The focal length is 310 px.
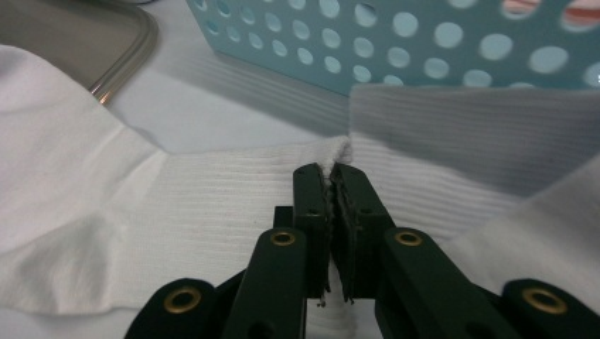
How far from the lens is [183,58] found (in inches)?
7.63

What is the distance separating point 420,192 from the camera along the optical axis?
0.11 metres

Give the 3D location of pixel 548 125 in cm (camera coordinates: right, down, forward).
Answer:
(8.2, -1.5, 10.1)

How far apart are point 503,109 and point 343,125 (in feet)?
0.22

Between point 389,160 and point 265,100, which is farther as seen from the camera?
point 265,100

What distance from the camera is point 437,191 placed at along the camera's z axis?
105 millimetres

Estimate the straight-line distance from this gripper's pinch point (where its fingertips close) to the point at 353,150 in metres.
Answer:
0.02

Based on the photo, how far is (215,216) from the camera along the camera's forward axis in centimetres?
12.2

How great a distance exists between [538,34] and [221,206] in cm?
12.0

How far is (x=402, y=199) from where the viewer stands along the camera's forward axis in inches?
4.18

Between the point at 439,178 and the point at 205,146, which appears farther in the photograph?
the point at 205,146

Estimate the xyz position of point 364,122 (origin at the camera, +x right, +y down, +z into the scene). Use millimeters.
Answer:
(27, -20, 127)

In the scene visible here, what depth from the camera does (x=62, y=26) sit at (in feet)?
0.73

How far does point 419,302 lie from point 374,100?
8.9 centimetres

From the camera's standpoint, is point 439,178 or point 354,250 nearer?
point 354,250

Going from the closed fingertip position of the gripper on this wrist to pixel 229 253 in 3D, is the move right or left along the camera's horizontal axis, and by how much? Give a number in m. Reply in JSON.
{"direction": "left", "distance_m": 0.033}

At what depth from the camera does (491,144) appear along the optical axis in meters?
0.10

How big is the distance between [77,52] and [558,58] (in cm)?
26.0

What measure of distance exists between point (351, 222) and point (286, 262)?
0.075 feet

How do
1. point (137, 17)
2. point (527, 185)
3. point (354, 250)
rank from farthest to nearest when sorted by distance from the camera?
point (137, 17) → point (527, 185) → point (354, 250)

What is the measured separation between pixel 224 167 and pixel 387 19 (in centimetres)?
8.9

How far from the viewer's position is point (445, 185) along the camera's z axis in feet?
0.34

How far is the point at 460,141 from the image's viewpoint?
10.4cm

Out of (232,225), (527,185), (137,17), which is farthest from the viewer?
(137,17)

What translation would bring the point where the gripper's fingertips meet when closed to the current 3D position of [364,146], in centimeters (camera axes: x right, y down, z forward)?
(1.8, -1.6, 1.2)

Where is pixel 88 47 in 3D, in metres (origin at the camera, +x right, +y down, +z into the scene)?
(-0.144, -0.084, 0.208)

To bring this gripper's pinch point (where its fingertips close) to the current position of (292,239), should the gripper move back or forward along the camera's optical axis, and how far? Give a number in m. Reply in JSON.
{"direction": "back", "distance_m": 0.041}
